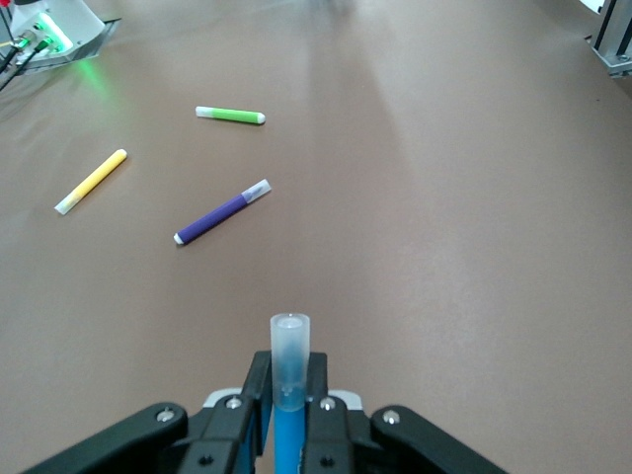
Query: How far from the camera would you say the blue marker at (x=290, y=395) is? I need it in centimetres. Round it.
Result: The blue marker at (x=290, y=395) lies at roughly 15 centimetres from the camera.
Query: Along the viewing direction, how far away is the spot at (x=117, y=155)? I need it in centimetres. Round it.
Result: The distance from the camera to the spot at (x=117, y=155) is 59 centimetres.
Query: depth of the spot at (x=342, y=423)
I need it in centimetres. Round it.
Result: The depth of the spot at (x=342, y=423) is 11 centimetres.
